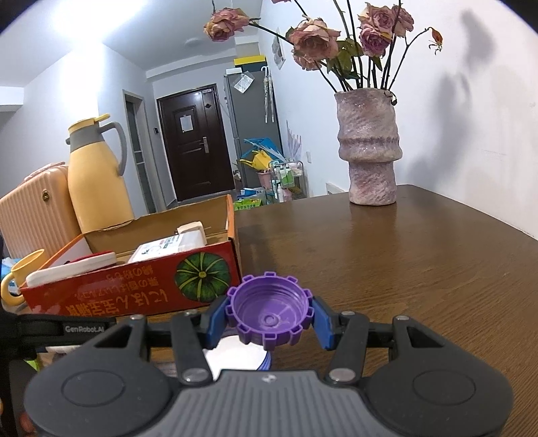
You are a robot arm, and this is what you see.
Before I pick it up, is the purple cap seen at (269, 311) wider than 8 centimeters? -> No
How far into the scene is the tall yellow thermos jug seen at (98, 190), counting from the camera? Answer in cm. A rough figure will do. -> About 44 centimeters.
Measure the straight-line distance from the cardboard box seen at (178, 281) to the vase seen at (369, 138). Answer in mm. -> Straight line: 410 millimeters.
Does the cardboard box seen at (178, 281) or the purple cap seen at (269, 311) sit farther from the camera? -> Probably the cardboard box.
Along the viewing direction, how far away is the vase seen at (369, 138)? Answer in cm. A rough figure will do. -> Estimated at 42 centimeters.
